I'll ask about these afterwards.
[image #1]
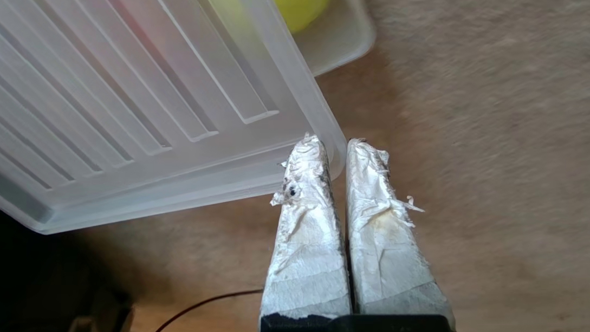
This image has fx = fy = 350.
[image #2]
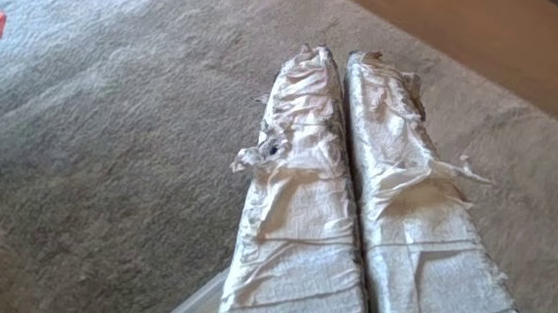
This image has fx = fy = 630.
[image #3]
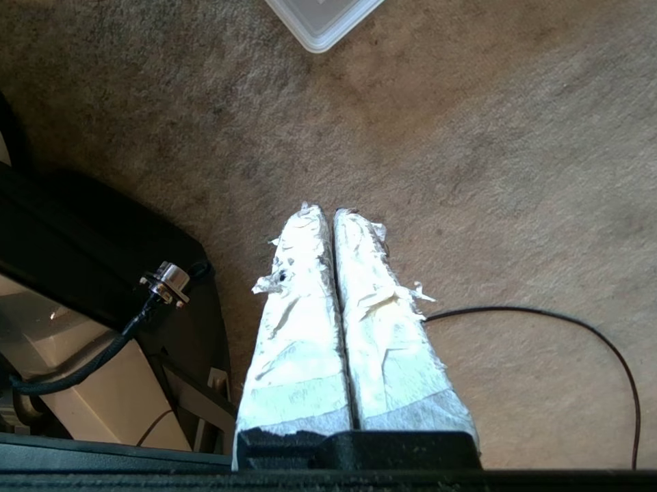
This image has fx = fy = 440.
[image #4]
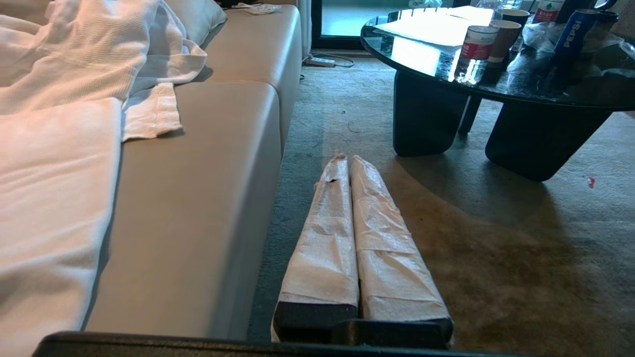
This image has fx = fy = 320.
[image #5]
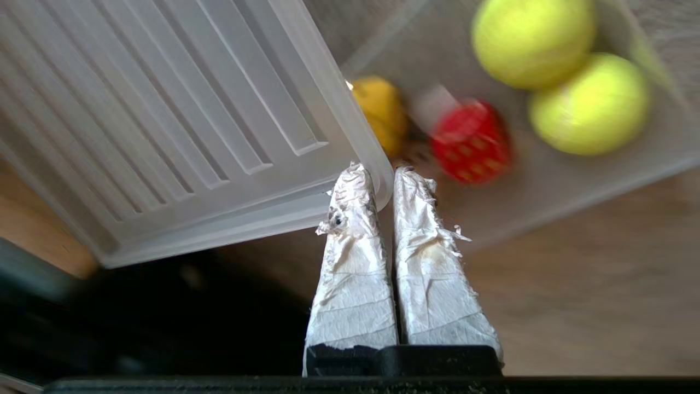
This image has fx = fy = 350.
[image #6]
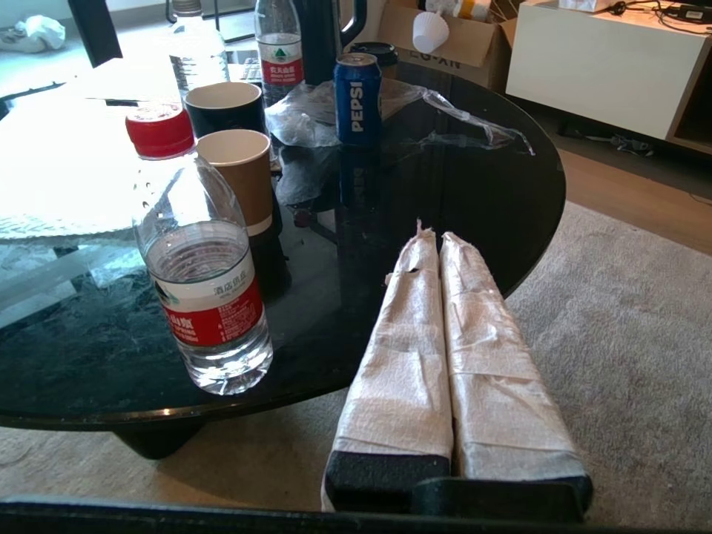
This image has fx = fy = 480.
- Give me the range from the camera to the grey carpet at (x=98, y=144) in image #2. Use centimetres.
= 90.0
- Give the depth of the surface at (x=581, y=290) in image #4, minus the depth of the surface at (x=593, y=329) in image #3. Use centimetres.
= 17.2
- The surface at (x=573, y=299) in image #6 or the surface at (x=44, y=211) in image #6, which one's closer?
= surface at (x=44, y=211) in image #6
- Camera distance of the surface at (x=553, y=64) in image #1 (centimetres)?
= 22.5
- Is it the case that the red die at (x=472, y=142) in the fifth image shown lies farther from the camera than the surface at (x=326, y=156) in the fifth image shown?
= Yes
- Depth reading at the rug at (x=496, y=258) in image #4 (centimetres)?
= 88.8
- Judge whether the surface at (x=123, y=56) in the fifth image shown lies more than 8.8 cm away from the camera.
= Yes
